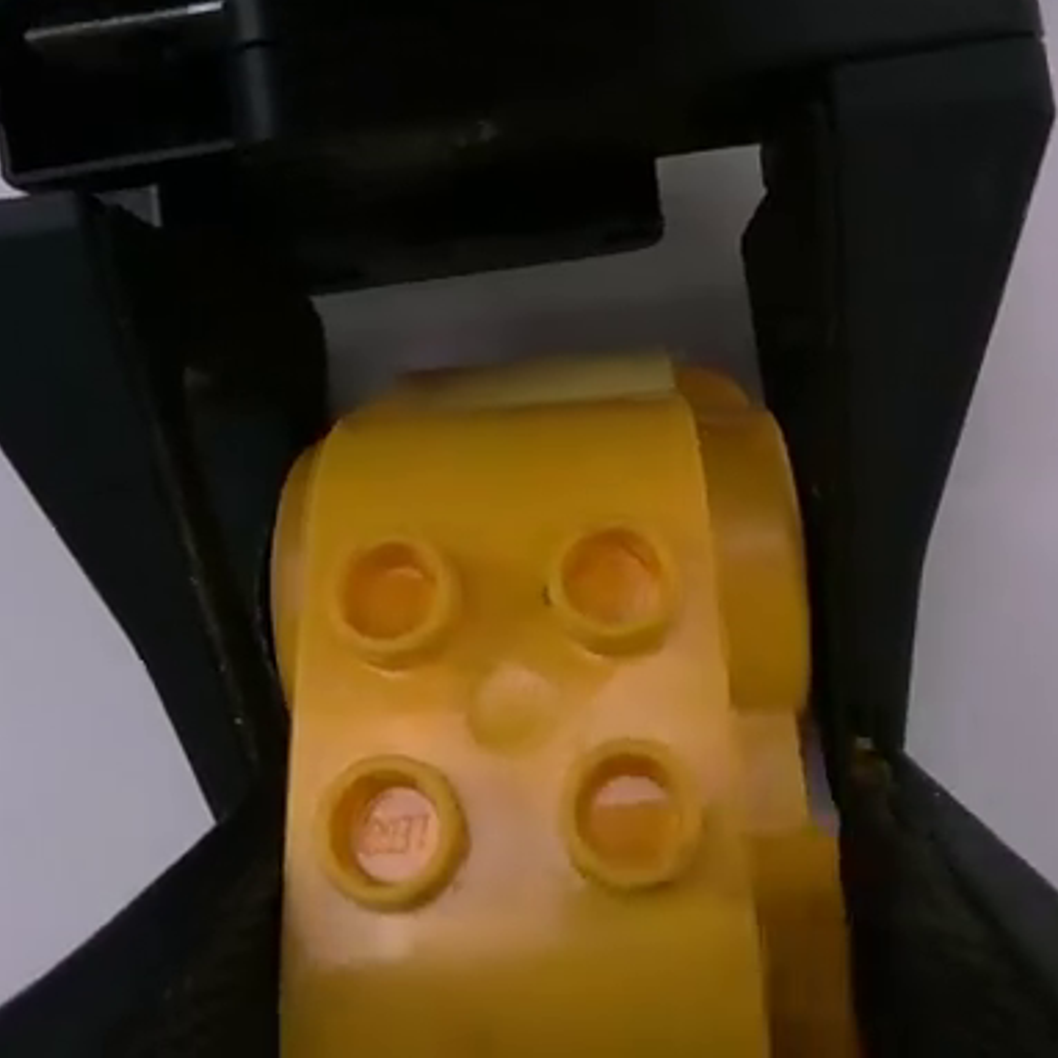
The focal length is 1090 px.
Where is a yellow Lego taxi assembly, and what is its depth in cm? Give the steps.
Pixel: (509, 780)
Edges: (289, 712), (806, 706)
Apparent size = √((806 - 289)² + (712 - 706)²) = 517 px
Physical size ≈ 4.1 cm
Depth = focal length · physical size / apparent size = 1090 · 4.1 / 517 = 8.6 cm
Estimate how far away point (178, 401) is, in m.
0.099
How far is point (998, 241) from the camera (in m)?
0.090
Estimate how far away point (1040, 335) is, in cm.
15.2
